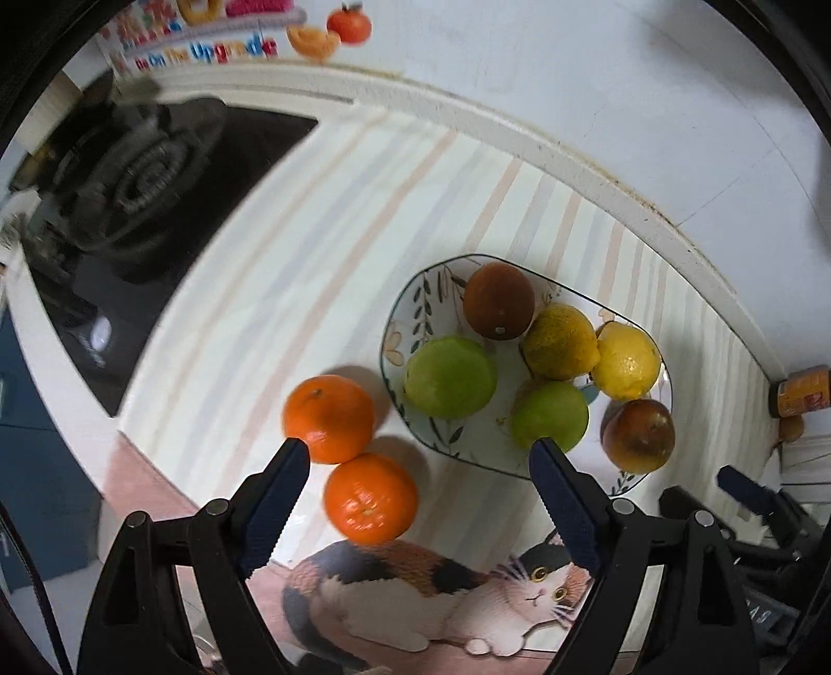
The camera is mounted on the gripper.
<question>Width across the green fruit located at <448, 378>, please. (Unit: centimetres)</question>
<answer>6.0cm</answer>
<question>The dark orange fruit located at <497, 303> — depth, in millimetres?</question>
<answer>206mm</answer>
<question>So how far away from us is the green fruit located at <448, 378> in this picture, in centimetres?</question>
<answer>18.8cm</answer>
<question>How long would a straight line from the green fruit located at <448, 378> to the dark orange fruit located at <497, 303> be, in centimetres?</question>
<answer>6.2cm</answer>
